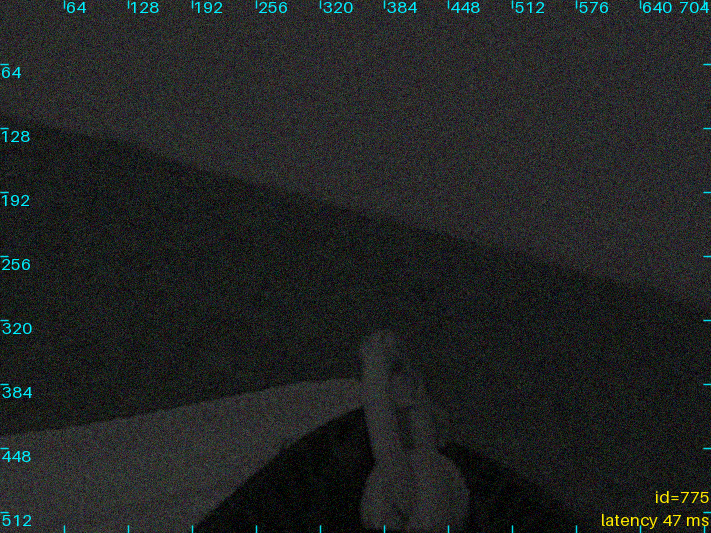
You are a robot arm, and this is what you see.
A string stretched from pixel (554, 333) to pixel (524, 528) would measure 24.4 centimeters.
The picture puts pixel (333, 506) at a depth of 10.8 centimeters.
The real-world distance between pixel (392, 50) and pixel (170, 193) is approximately 11.3 centimeters.
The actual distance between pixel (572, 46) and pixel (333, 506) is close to 29.0 centimeters.
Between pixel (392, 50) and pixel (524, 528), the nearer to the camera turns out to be pixel (524, 528).
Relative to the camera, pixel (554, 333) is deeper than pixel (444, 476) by 22.6 centimeters.
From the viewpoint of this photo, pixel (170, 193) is 39.1 centimeters away.
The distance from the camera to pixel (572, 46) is 35.6 centimeters.
